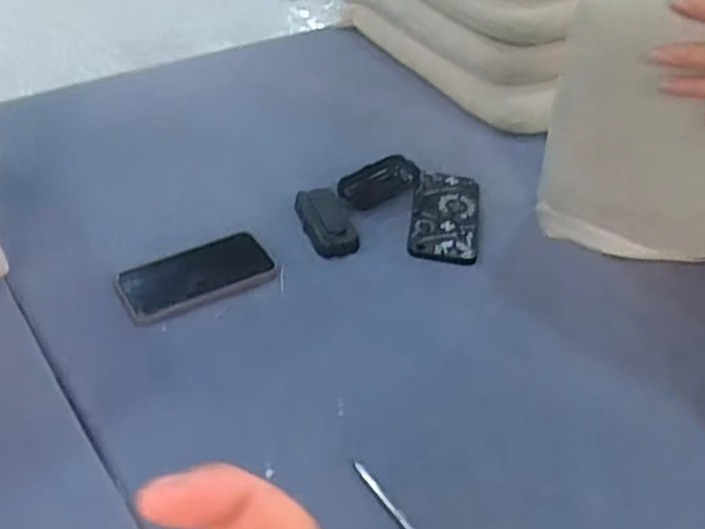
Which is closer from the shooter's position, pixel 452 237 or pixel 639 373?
pixel 639 373

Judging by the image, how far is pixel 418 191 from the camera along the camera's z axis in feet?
3.102

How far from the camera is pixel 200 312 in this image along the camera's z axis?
0.761 metres

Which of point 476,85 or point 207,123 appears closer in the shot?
point 207,123

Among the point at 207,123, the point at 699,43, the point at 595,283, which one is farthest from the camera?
the point at 207,123

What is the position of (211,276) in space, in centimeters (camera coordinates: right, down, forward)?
(-15.3, 1.3, 79.7)

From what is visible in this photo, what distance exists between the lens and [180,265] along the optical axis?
803mm

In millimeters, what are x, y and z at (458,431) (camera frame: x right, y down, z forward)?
(94, 147, 652)

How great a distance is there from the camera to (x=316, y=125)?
105.1cm

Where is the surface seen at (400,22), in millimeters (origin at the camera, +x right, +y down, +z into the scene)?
(78, -389, 1188)

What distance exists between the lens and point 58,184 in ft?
2.745

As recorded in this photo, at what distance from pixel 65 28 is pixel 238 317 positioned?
109.8 cm

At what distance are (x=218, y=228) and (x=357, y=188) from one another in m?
0.186

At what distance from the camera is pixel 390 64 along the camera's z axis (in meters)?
1.246

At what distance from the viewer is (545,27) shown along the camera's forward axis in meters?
0.985

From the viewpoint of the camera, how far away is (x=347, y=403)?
0.680 metres

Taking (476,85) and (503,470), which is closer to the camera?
(503,470)

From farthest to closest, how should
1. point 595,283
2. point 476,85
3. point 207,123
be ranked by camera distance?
point 476,85 > point 207,123 > point 595,283

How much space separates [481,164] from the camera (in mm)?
1041

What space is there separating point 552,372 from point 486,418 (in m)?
0.098

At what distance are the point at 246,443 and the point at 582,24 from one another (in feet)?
1.570

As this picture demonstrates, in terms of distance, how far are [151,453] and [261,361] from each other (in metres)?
0.136

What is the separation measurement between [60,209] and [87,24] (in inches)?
36.71
